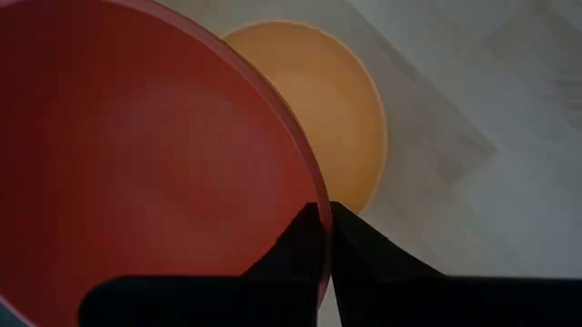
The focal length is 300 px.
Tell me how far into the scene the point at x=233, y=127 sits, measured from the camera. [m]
About 0.117 meters
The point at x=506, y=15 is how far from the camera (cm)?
About 20.4 centimeters
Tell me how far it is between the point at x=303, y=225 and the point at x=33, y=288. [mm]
About 139 millimeters
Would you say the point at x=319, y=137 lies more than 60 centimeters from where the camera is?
No
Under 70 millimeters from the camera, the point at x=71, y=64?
No
